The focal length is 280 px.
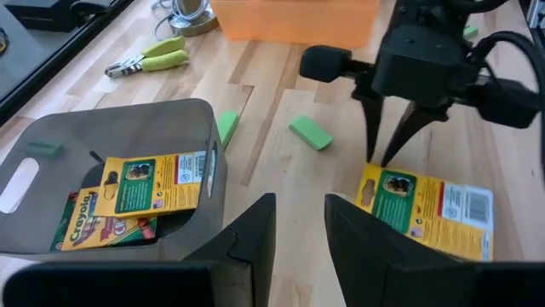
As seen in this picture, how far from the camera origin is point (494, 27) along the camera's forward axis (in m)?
0.397

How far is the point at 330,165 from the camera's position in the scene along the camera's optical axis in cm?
30.3

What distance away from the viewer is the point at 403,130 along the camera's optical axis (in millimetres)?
251

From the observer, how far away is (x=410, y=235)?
24.0cm

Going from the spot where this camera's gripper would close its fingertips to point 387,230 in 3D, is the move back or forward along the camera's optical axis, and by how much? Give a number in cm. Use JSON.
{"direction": "back", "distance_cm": 3.6}

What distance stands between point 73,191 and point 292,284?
0.267 metres

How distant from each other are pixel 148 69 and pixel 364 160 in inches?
14.02

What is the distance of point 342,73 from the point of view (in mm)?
253

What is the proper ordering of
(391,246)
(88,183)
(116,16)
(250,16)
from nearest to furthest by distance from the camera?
(391,246)
(88,183)
(250,16)
(116,16)

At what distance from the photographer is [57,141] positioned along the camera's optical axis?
0.292 m

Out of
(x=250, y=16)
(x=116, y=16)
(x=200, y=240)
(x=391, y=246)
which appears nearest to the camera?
(x=391, y=246)

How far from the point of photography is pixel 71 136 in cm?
29.9

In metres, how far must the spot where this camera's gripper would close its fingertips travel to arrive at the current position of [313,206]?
0.174

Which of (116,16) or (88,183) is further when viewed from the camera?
(116,16)

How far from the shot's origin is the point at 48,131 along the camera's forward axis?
11.16 inches

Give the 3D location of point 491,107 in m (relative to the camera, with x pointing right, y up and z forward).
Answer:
(0.164, 0.037, 0.207)

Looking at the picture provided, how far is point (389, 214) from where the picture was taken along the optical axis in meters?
0.253

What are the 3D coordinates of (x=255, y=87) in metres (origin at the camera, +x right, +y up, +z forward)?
(-0.028, 0.097, 0.390)

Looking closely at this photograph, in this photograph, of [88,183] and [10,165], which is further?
[88,183]

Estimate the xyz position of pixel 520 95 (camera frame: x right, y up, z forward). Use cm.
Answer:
(17.9, 4.4, 19.8)

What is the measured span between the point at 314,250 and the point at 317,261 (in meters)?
0.010

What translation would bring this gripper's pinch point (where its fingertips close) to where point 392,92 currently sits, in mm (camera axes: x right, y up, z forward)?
(70, 62, 78)

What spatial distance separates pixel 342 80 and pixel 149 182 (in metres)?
0.274

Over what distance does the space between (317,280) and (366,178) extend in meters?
0.108

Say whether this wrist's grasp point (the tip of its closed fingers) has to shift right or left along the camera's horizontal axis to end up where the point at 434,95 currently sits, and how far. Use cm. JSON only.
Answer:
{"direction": "right", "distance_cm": 9.4}

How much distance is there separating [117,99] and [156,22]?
20.7cm

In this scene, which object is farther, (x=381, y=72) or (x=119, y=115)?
(x=119, y=115)
